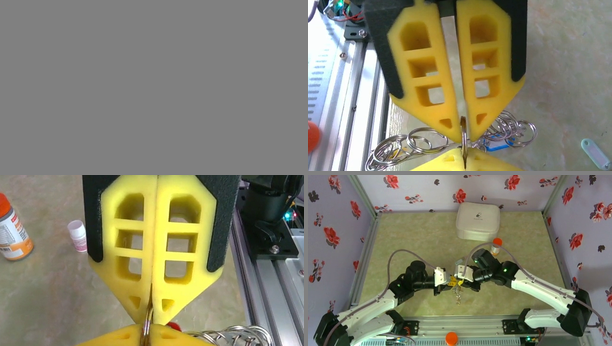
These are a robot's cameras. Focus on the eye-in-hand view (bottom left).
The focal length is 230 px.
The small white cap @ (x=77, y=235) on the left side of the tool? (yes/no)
Yes

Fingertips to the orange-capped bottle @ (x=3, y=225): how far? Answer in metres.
0.34 metres

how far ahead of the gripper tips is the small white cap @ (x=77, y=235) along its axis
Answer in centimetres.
27 centimetres

